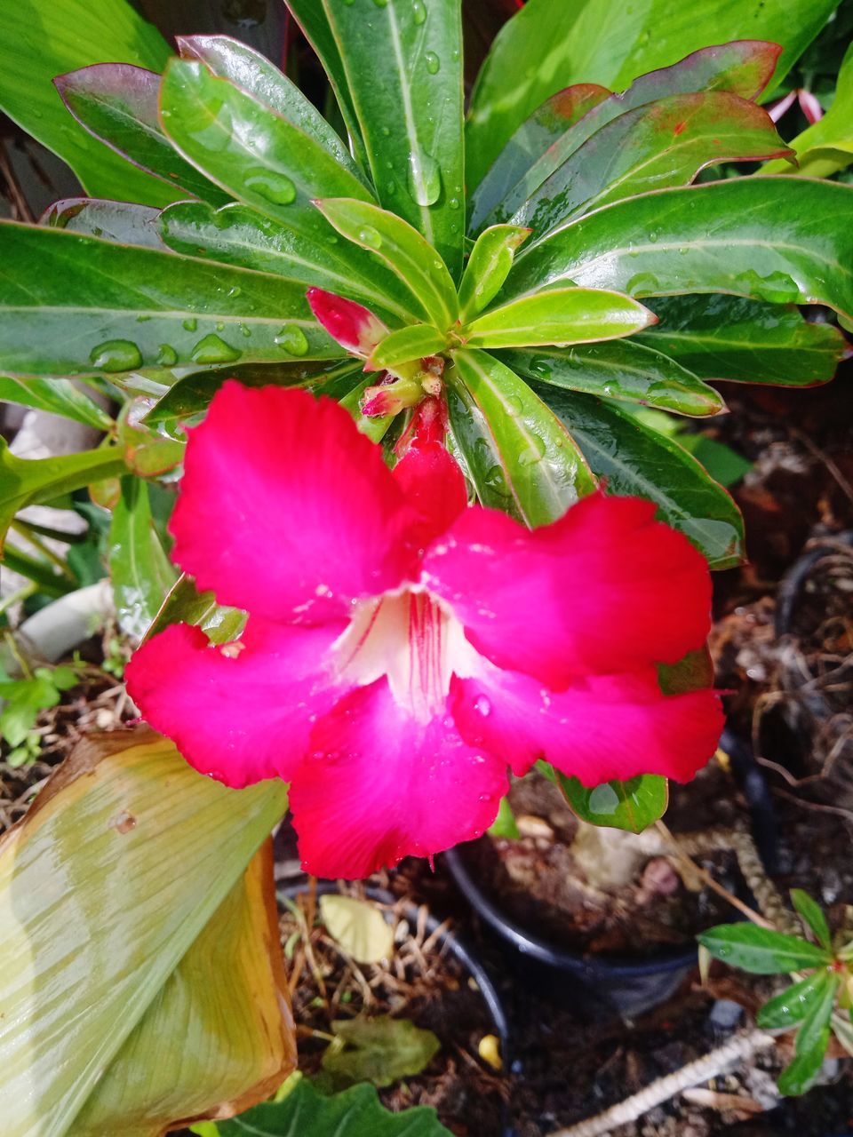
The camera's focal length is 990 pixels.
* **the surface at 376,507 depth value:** 124 mm
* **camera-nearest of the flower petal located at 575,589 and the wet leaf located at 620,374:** The flower petal
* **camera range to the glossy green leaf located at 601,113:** 163 mm
